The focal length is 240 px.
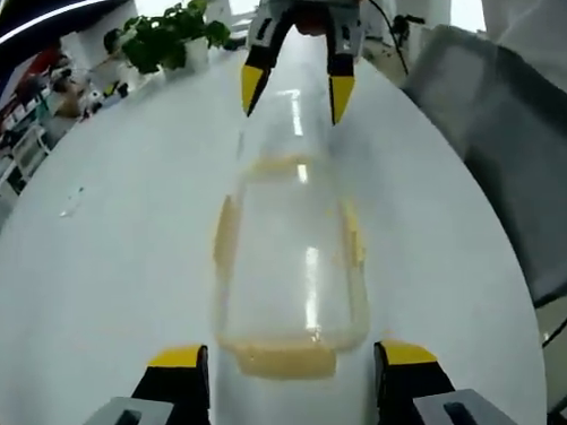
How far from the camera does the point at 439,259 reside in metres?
0.167

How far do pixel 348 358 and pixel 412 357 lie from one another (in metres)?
0.067

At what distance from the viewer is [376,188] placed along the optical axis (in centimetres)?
22.4

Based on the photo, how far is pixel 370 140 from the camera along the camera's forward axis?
27.7 cm

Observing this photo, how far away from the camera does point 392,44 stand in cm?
346.2

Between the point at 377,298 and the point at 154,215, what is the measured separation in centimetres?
23.6

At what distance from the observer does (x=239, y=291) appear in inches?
6.81

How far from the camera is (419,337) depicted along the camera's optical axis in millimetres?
131

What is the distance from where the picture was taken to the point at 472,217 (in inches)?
7.38

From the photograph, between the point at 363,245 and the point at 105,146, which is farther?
the point at 105,146

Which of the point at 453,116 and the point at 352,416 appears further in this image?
the point at 453,116

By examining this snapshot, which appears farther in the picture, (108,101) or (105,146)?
(108,101)

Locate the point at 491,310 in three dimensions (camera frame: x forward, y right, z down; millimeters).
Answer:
(128, 171, 76)

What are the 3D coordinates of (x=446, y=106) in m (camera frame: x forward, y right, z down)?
(0.317, 0.278, -0.193)

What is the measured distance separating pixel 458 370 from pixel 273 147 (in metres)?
0.294

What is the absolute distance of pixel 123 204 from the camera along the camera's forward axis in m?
0.263

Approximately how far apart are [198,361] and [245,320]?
75mm

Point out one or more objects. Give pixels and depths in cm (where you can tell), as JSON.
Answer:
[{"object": "potted plant", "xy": [162, 42]}, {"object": "white table", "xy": [105, 245], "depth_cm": 22.2}, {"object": "grey chair", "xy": [513, 154]}, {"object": "clear plastic food container", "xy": [289, 262]}]
